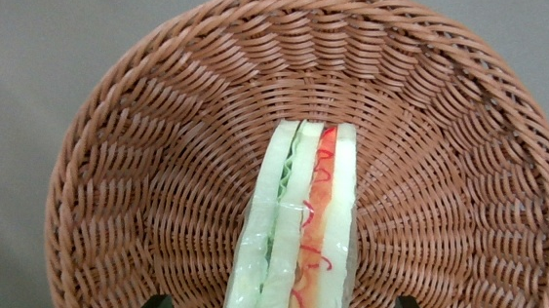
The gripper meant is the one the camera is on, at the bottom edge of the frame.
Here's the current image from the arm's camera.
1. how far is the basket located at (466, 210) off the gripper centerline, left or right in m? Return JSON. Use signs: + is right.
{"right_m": 0.112}
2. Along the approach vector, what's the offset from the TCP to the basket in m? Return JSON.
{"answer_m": 0.087}
